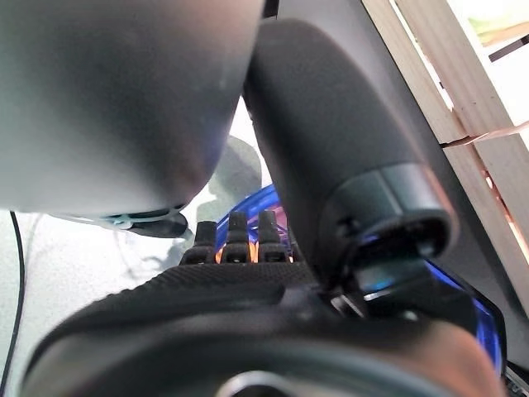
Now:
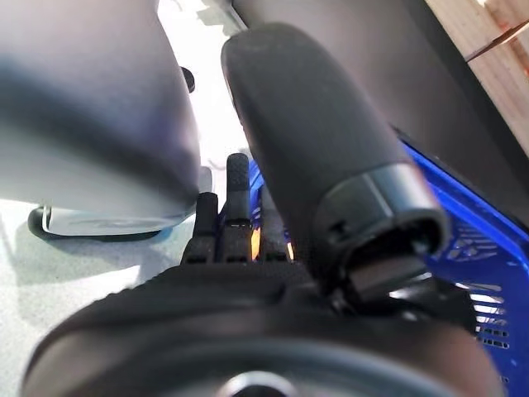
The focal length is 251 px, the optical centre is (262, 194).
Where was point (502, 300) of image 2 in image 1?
hidden
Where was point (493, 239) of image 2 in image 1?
hidden
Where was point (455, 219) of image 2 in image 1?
hidden
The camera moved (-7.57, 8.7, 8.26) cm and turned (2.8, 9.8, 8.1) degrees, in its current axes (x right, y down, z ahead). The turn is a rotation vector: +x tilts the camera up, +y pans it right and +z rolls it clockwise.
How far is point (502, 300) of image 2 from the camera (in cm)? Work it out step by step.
In image 1: hidden, so can't triangulate
Depth by eye ≈ 35.2 cm
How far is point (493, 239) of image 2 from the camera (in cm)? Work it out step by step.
In image 1: hidden, so can't triangulate
Depth by eye ≈ 31.4 cm
